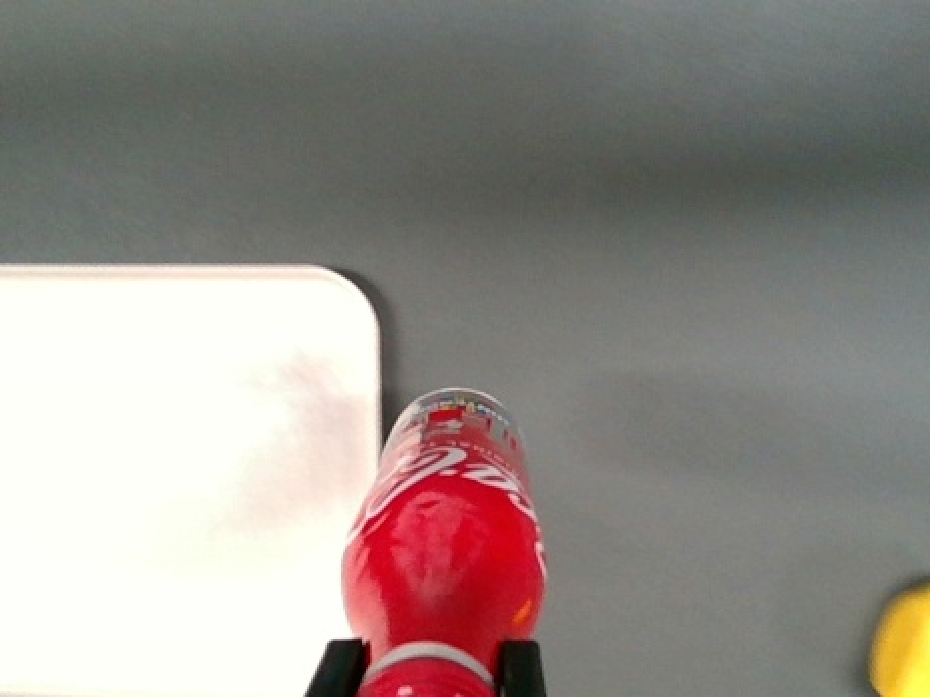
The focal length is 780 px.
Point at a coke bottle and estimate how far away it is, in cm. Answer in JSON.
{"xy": [444, 579], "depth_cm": 16.2}
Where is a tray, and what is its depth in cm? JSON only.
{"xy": [83, 481], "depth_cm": 44.3}
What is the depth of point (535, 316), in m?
0.407
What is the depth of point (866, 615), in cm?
43.6
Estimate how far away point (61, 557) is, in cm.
45.5
